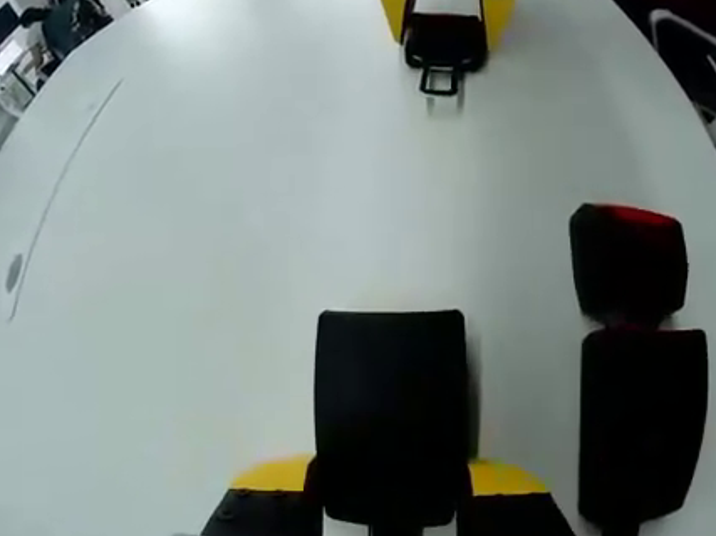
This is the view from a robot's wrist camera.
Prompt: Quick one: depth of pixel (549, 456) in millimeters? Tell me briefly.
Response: Approximately 108 millimetres.

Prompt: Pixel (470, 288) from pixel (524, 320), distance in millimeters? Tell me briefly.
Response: Straight line: 26 millimetres.

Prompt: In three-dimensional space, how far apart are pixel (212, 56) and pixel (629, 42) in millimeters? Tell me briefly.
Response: Best guess: 375 millimetres.

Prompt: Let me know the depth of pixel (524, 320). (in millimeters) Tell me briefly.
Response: 131 millimetres from the camera.

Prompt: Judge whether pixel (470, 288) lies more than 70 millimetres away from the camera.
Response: yep

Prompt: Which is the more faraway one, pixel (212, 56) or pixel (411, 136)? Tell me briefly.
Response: Probably pixel (212, 56).

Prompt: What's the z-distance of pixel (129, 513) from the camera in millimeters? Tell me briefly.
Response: 127 millimetres from the camera.

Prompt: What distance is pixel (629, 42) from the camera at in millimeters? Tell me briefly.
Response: Somewhere near 194 millimetres.

